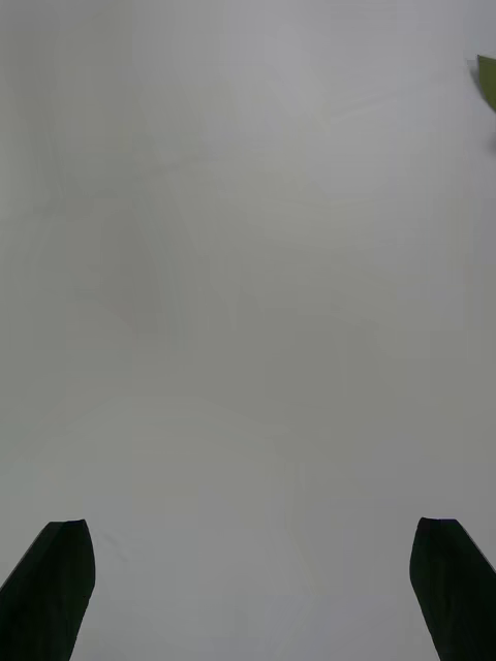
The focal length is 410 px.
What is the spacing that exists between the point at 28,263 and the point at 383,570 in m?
0.364

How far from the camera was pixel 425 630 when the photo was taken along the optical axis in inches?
10.73

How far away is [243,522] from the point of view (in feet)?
0.965

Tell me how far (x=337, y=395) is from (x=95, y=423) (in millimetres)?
187

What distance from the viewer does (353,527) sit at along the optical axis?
0.287 m

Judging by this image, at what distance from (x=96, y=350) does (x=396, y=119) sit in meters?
0.310

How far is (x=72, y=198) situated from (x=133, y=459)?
22.5cm

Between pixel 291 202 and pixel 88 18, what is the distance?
10.63 inches

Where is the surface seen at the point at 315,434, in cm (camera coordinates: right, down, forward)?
(5.4, 7.6, 30.0)

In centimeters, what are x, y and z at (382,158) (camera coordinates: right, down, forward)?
(11.4, -14.1, 32.9)

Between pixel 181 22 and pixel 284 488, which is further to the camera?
pixel 181 22

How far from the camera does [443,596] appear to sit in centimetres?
8.9

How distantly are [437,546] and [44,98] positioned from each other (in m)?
0.443

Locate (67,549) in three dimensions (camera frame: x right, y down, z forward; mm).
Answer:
(-39, 49, 91)

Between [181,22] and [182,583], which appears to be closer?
[182,583]

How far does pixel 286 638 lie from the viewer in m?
0.279

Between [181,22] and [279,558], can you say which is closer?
[279,558]

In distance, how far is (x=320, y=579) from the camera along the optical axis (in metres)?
0.283

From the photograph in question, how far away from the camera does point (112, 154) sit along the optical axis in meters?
0.352

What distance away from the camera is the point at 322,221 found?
1.066 feet

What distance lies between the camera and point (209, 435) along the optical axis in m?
0.306
